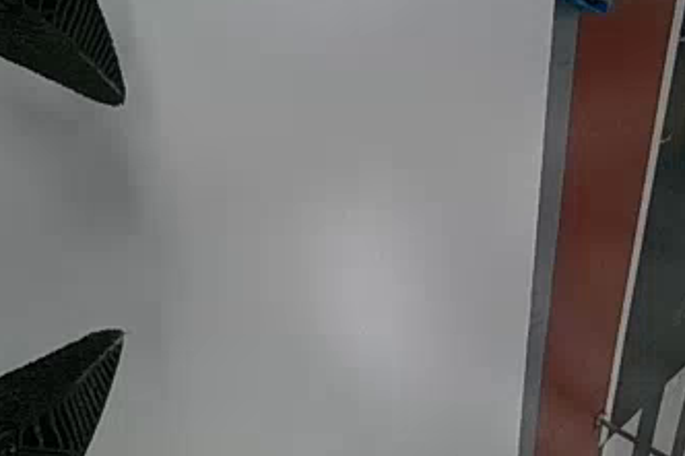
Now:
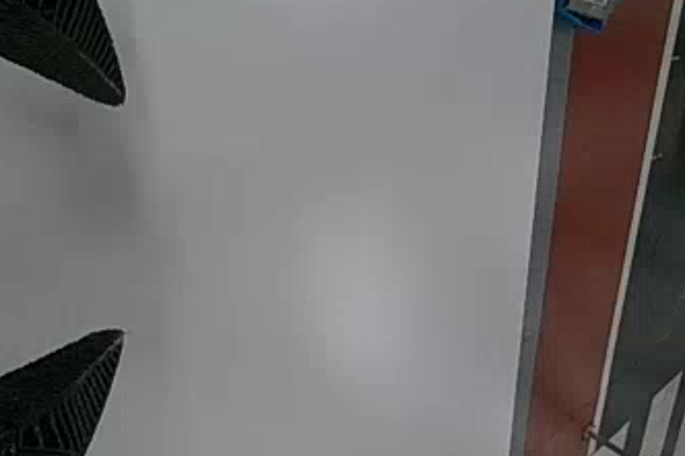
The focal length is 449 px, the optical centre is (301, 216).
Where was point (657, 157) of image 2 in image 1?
[665, 140]
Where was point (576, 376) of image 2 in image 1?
[587, 363]
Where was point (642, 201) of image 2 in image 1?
[651, 185]
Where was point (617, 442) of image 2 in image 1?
[630, 430]
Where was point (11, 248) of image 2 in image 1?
[10, 217]
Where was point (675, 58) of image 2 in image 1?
[682, 39]
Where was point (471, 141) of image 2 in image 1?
[472, 104]
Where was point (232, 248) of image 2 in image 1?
[232, 216]
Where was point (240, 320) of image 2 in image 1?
[242, 290]
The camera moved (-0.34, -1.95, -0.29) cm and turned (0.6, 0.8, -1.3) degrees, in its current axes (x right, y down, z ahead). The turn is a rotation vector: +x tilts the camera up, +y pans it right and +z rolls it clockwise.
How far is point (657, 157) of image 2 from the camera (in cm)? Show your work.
In image 1: (665, 140)
Lens distortion: small
Corrected for the turn = (665, 140) rotated by (-0.6, -0.8, 1.3) degrees = (656, 154)
Parallax in y = 154 - 157 = -3 px, too small to triangulate
Depth by eye ~ 248.2 cm
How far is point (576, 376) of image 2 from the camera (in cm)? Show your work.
In image 1: (587, 363)
Lens distortion: small
Corrected for the turn = (587, 363) rotated by (-0.6, -0.8, 1.3) degrees = (576, 373)
Parallax in y = 373 - 376 = -3 px, too small to triangulate
Depth by eye ~ 256.0 cm
